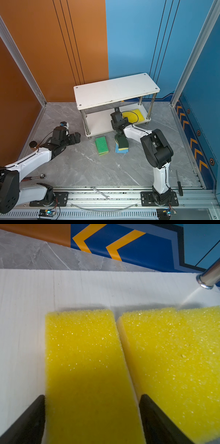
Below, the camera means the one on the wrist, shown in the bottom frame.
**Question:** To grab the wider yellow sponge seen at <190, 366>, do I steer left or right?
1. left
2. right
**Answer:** 2.

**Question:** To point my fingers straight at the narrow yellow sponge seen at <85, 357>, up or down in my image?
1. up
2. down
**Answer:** 1.

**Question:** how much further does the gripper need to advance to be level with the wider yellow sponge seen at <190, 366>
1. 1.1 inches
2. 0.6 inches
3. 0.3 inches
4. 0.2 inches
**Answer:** 1.

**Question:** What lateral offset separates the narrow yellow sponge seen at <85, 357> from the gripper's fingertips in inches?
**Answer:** left: 0.3 inches

